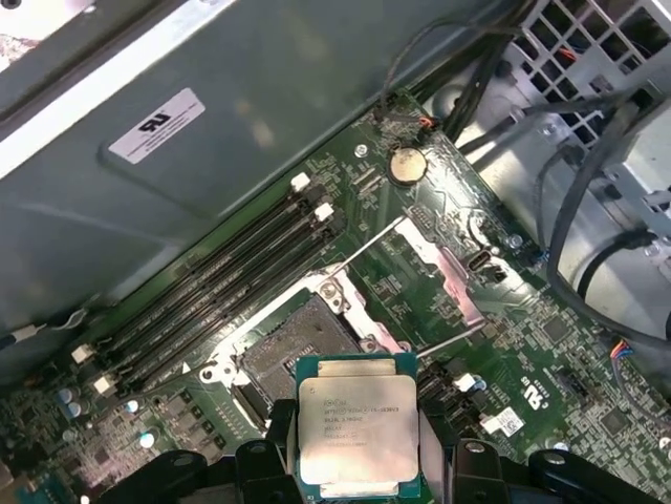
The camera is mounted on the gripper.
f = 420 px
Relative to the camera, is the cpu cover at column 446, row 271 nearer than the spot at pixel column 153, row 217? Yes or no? no
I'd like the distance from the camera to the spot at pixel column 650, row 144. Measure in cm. I'd say 15.4 centimeters.
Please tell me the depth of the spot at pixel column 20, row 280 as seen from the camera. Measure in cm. The spot at pixel column 20, row 280 sits about 15.3 centimeters away.
